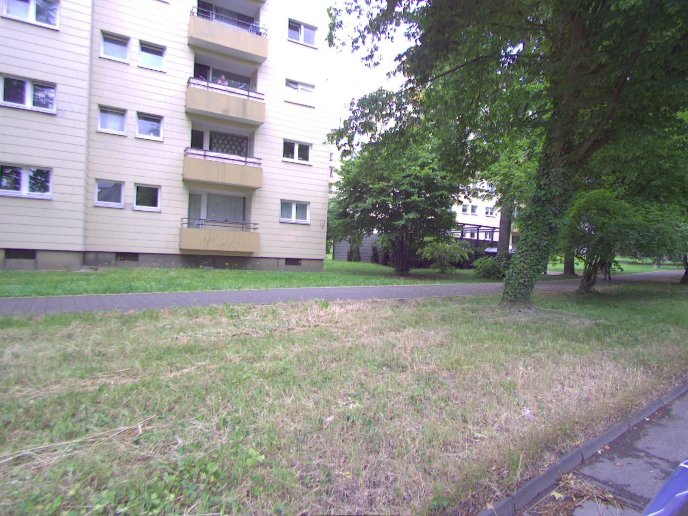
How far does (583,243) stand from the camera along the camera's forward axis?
10.6 meters

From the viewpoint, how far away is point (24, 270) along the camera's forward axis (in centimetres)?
1308

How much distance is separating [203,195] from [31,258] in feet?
21.6

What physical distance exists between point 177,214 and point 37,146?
4913 millimetres

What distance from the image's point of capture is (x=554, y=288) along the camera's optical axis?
14.3 metres

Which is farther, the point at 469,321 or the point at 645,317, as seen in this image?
the point at 645,317

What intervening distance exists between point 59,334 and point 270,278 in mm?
9241

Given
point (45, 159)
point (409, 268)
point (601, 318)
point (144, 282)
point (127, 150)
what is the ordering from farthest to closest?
point (409, 268)
point (127, 150)
point (45, 159)
point (144, 282)
point (601, 318)

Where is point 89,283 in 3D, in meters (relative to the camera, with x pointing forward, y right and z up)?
(10.86, -6.41, -0.61)

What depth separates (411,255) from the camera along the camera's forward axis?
2016cm

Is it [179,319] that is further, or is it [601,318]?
[601,318]

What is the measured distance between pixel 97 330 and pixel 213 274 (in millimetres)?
9769

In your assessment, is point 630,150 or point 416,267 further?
point 416,267

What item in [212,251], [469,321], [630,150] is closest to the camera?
[469,321]

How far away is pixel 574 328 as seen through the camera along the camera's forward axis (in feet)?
22.1

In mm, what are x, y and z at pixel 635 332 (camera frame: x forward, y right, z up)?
(6796, 4690, -1148)

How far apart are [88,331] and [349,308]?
446 centimetres

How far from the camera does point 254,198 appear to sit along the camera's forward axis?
18477mm

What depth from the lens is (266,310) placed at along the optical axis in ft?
24.6

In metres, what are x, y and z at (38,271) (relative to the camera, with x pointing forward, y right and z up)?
(12.65, -8.93, -0.37)

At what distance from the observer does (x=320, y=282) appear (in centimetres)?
1297

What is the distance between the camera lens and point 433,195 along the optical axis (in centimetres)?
1664

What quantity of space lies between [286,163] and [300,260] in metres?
4.28
